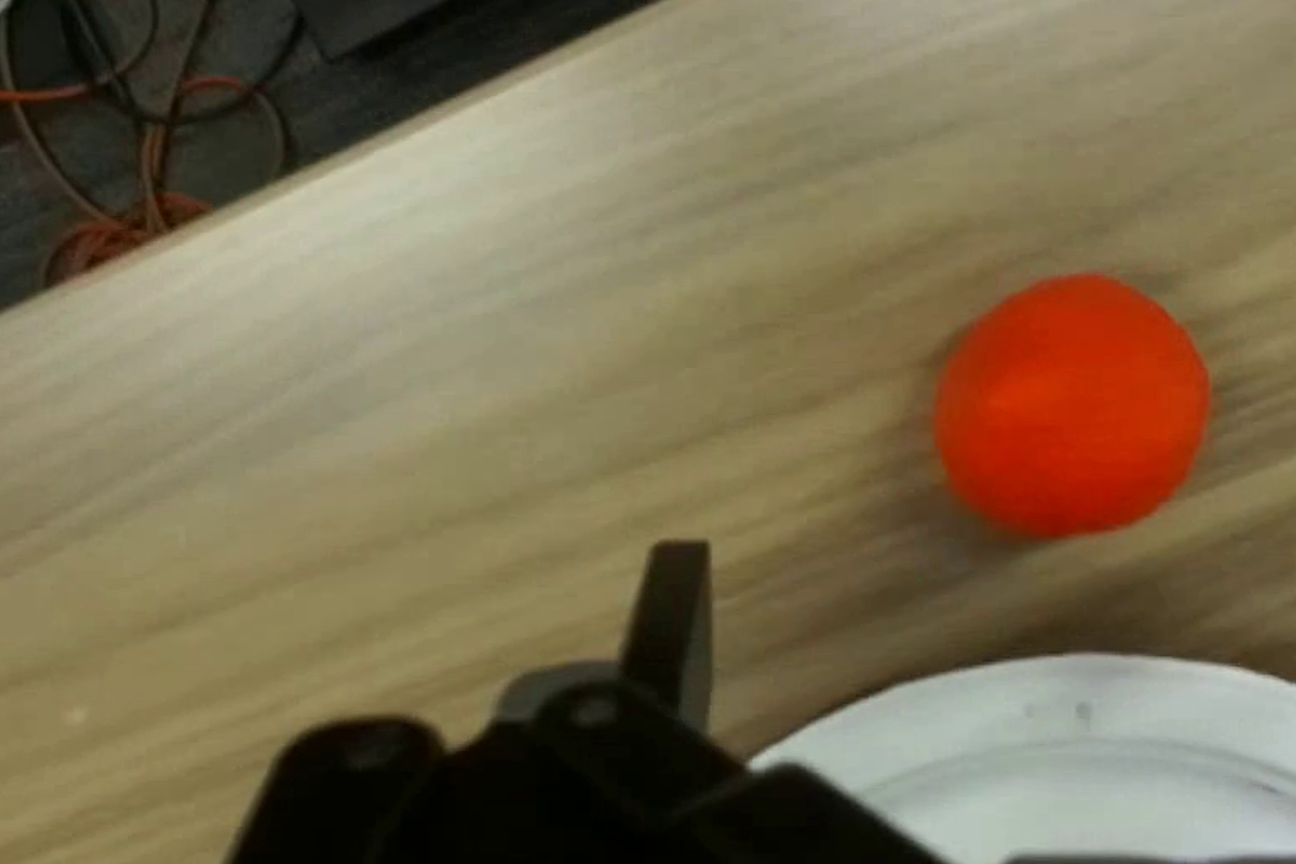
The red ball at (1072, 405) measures 0.045 m across.
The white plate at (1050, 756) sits 0.245 m from the camera.
